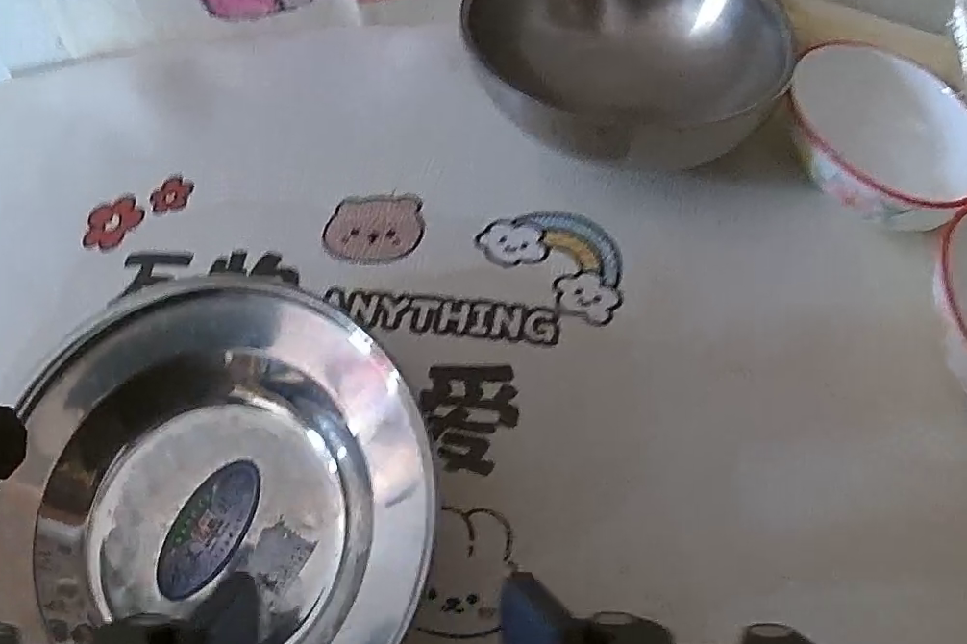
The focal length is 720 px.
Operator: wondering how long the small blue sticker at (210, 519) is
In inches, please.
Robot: It comes to about 2.1 inches.
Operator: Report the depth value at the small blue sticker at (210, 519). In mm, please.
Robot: That's 230 millimeters.
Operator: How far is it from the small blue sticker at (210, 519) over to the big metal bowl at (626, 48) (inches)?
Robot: Estimated: 9.4 inches.
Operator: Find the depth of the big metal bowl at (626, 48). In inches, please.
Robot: 9.6 inches.
